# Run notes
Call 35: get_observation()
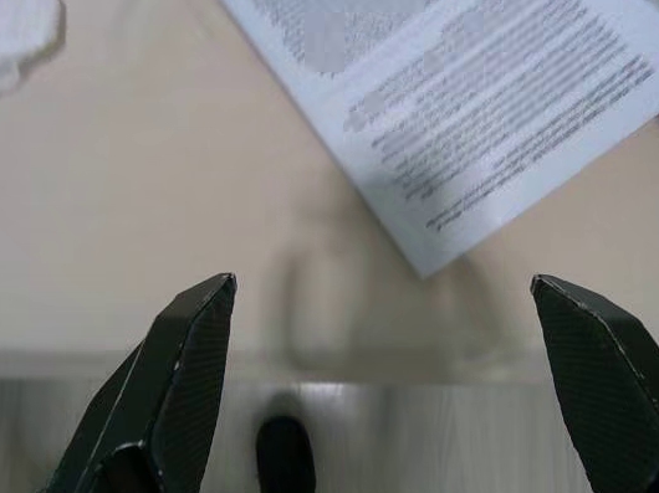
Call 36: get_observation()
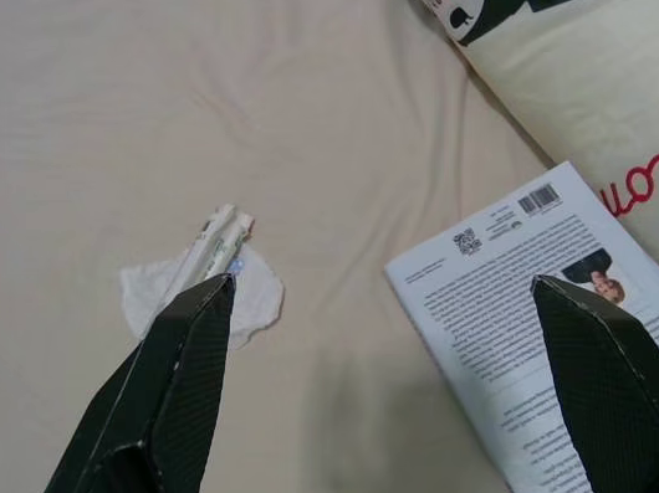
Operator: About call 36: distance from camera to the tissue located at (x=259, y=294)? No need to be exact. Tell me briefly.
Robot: I'd estimate 349 mm.
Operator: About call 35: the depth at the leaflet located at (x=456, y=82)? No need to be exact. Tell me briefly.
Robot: 223 mm or so.
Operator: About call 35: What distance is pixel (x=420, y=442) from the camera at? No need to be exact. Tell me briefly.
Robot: It's 683 mm away.
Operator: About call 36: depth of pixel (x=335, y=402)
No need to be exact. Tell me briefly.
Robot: Pixel (x=335, y=402) sits about 306 mm away.
